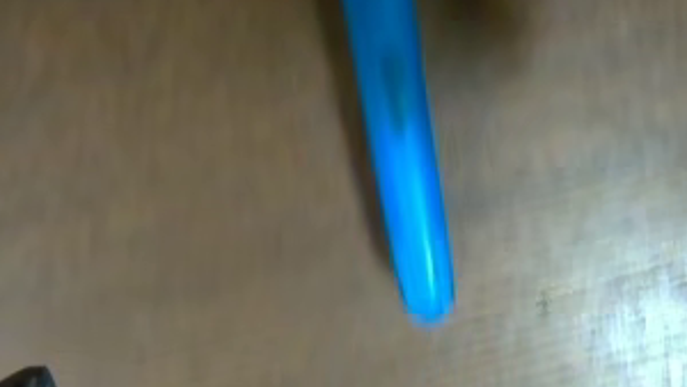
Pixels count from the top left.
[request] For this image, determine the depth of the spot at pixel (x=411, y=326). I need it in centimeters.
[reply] 15.1 cm
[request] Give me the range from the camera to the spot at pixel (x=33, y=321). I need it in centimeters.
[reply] 14.9 cm
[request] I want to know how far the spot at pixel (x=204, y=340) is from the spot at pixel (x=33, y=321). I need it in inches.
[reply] 1.3 in
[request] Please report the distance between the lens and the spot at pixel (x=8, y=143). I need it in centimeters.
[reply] 13.5 cm
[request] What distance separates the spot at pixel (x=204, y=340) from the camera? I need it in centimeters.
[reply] 15.1 cm
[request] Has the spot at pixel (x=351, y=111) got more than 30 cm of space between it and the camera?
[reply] No
